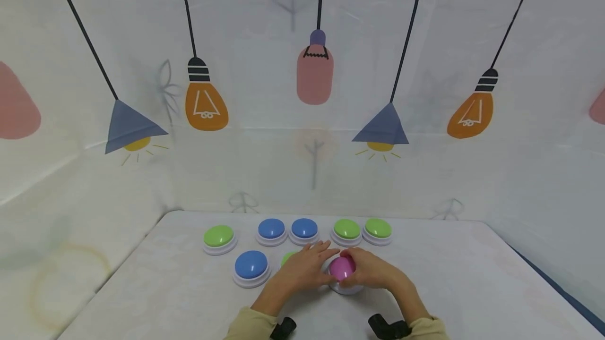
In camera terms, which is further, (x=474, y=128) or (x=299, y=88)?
(x=474, y=128)

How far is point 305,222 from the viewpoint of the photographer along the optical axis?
0.621m

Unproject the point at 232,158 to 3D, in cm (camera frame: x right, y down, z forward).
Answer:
(-18.6, -3.8, 57.9)

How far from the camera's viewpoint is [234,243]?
568 mm

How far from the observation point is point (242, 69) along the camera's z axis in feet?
1.486

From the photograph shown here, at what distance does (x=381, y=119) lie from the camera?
1.668 feet

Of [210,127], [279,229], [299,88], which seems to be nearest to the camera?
[299,88]

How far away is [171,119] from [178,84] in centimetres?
10.8

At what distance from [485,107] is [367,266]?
482 millimetres

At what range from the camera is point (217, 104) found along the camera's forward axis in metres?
0.492

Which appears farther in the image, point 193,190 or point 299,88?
point 193,190

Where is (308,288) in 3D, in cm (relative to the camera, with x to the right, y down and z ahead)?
(1.2, 24.6, 40.7)

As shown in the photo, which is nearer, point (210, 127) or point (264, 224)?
point (210, 127)

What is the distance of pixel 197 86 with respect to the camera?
472 millimetres

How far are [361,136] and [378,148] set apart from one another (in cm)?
6.2

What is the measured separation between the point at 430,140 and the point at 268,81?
0.420m

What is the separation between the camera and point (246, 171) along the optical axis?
603mm

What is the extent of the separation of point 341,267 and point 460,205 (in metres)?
0.434

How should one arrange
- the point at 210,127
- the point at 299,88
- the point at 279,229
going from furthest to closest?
the point at 279,229 → the point at 210,127 → the point at 299,88

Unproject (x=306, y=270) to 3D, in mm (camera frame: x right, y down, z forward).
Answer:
(7, 207, 406)

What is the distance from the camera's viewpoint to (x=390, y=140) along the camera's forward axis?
53.6cm

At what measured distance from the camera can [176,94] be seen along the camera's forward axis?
1.619 ft

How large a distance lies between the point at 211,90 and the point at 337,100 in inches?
10.94
